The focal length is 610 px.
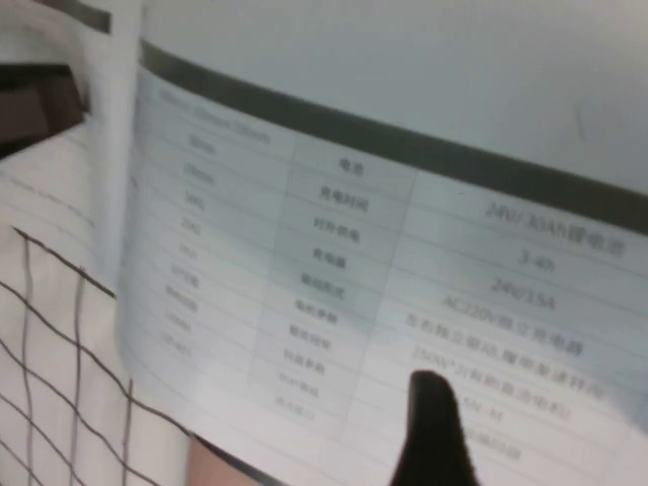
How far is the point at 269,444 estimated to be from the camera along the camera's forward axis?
0.594 feet

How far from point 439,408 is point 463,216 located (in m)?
0.056

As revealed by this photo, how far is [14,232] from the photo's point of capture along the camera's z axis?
317 mm

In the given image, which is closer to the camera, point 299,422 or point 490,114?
point 490,114

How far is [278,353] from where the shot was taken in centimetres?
17.3

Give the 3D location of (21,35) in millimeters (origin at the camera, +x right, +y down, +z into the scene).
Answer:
(-110, -81, 228)

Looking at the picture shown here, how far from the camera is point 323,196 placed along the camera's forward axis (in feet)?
0.511

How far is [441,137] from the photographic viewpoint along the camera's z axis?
0.464ft

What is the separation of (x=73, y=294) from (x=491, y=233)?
0.718 ft

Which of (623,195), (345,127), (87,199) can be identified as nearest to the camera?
(623,195)

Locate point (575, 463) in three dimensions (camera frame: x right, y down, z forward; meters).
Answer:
(0.058, 0.048, 0.142)

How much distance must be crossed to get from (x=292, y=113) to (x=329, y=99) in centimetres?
1.1

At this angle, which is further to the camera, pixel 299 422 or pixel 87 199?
pixel 87 199

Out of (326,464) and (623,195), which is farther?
(326,464)

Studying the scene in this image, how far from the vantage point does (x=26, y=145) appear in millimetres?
231

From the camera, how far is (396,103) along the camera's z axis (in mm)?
145

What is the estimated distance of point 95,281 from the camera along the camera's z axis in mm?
274

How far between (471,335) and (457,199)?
0.106 ft

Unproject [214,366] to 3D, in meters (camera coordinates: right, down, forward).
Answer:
(-0.033, 0.034, 0.188)

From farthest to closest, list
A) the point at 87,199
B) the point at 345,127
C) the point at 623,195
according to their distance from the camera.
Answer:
the point at 87,199, the point at 345,127, the point at 623,195

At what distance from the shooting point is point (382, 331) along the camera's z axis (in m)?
0.156

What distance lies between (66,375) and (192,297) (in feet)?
0.528

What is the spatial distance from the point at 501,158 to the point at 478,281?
0.095 ft
